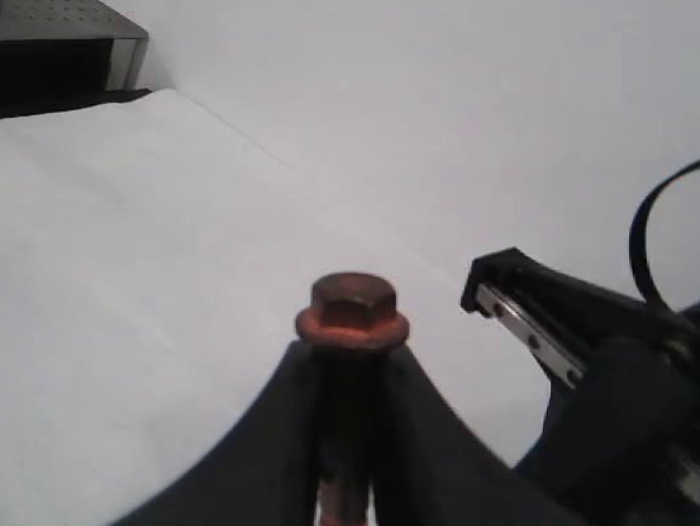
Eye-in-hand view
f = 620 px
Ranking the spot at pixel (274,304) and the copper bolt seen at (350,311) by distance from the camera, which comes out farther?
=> the spot at pixel (274,304)
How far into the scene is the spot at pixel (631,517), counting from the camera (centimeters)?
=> ~16.4 centimeters
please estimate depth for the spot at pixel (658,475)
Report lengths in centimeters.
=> ~16.4 centimeters
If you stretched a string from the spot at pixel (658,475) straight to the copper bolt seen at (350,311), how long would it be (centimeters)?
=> ~10.7 centimeters
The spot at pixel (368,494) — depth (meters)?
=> ~0.117 meters
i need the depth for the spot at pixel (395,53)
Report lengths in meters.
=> ~0.620 meters
